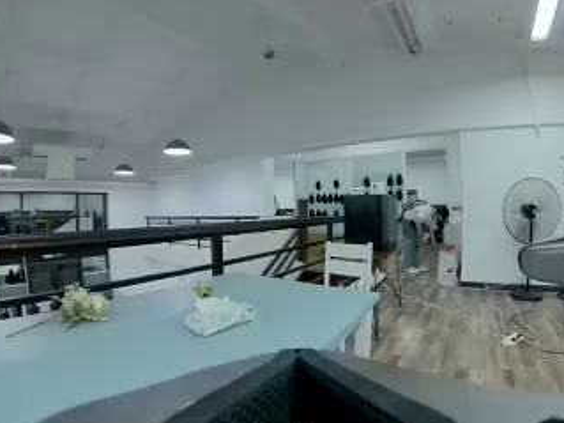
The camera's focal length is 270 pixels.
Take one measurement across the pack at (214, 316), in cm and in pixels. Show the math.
Real span ≈ 19.5 cm
Opposite edges: (186, 316), (255, 316)
Apparent span = 255 − 186 = 69 px
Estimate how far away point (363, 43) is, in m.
3.38
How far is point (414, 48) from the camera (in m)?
3.16
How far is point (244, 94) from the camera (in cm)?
479.9
